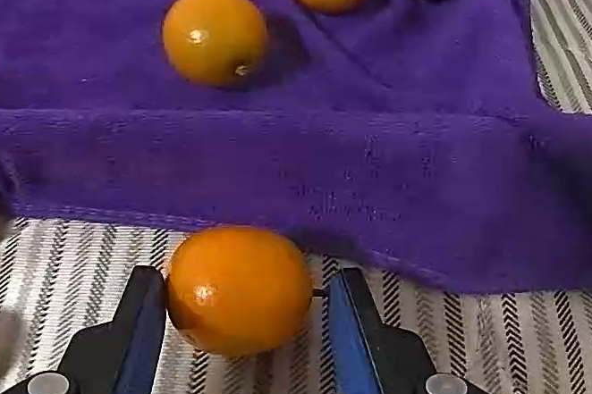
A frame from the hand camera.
Does the orange at pixel (238, 290) lie farther from the camera than the purple towel at pixel (146, 79), or closer to it? -> closer
To reach the purple towel at pixel (146, 79), does the orange at pixel (238, 290) need to go left or right, judging by the image? -> left
Starting at the orange at pixel (238, 290) in the picture, would you move down or up to reach the purple towel at pixel (146, 79)? -> up
Is the width of the orange at pixel (238, 290) small enough for fingers that open to 6 cm? -> yes
